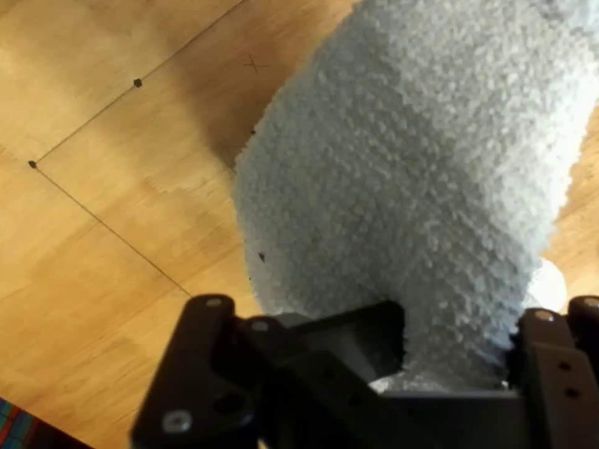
(1) dist the spot at pixel (424,82) to the spot at pixel (201,426)? (in cm) Format: JSON
Solution: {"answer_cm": 11.2}
(2) dist the spot at pixel (134,28) to the spot at pixel (345,321)? (in cm) Format: JSON
Solution: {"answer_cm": 26.8}
(3) dist the spot at pixel (499,339) to the spot at pixel (73,281)? (in cm) Format: JSON
Solution: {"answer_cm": 38.1}
(4) If I'm looking through this camera, how far away is the spot at pixel (499,339)? (in cm) Format: JSON
Solution: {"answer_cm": 10.7}
(5) How far back from the lens is the spot at pixel (424,82)? (in cm) Format: JSON
Solution: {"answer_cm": 13.9}
(6) In this image, which is closer: the spot at pixel (201,426) or the spot at pixel (188,170)? Format: JSON
Solution: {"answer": "spot at pixel (201,426)"}
(7) Which is further off, the spot at pixel (134,28) or the spot at pixel (73,281)? Format: JSON
Solution: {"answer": "spot at pixel (73,281)"}
(8) What's the distance to the spot at pixel (345,321) from the camera position? (in cm) Format: JSON
Solution: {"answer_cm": 12.1}
